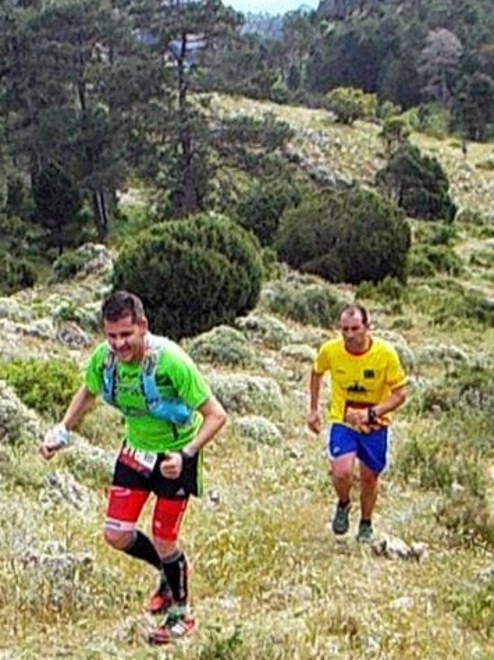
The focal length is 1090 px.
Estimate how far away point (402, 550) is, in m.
7.957
